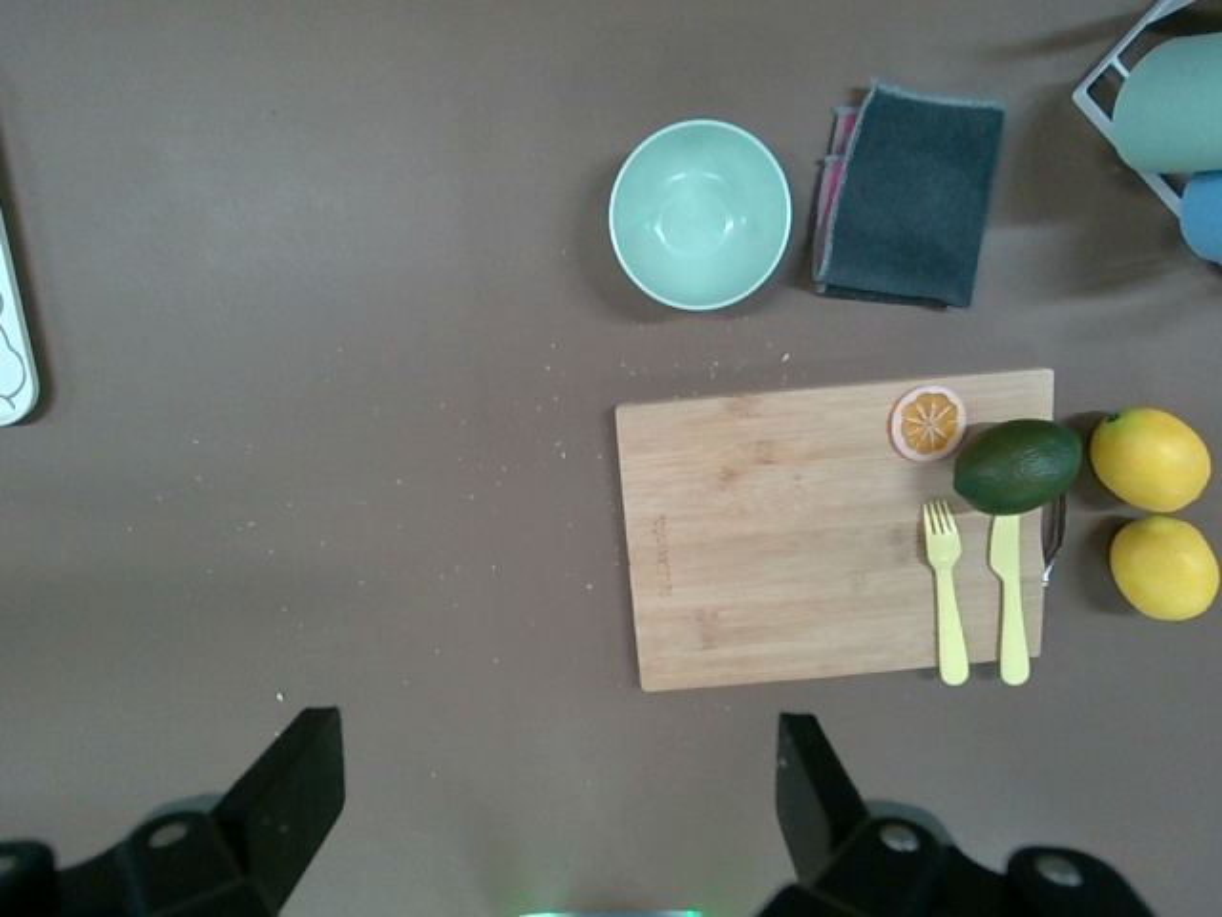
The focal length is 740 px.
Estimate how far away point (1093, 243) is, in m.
0.536
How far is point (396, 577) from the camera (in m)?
0.600
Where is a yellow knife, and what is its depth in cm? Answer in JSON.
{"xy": [1003, 545], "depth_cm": 57.1}
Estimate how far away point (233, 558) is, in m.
0.598
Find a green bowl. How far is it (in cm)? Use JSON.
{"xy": [701, 209], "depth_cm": 52.1}
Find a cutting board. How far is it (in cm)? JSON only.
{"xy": [778, 568], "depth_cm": 58.1}
